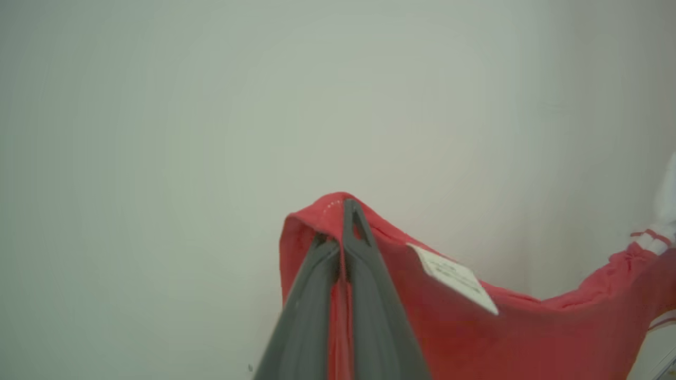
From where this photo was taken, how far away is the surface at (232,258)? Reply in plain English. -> The range from the camera to the surface at (232,258) is 0.235m.
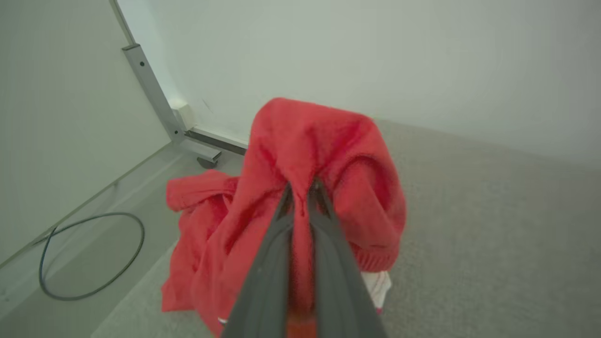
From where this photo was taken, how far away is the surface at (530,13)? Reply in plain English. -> The range from the camera to the surface at (530,13) is 0.286m.
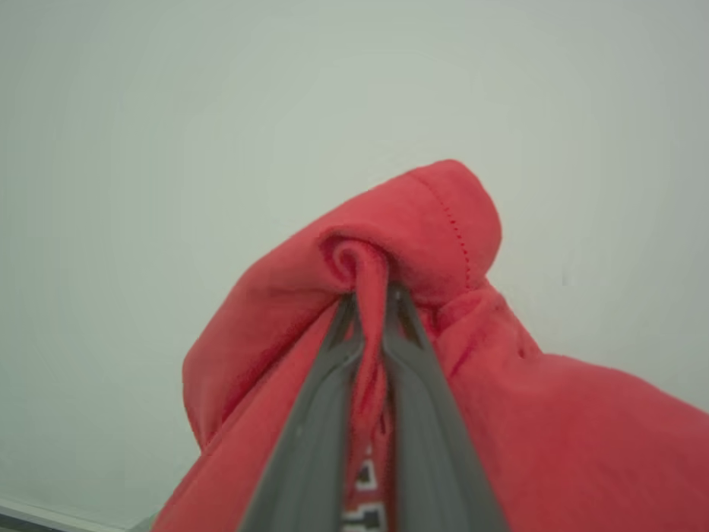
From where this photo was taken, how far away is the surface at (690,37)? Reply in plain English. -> The range from the camera to the surface at (690,37) is 0.365m.
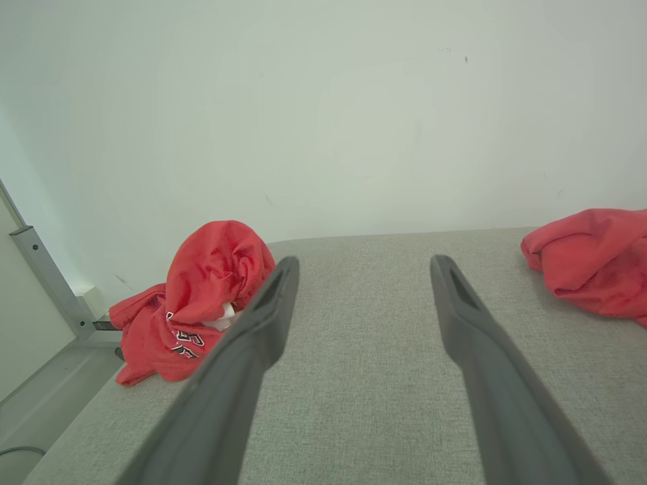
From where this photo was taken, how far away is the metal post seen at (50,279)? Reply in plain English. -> The range from the camera to the metal post seen at (50,279) is 0.817m.
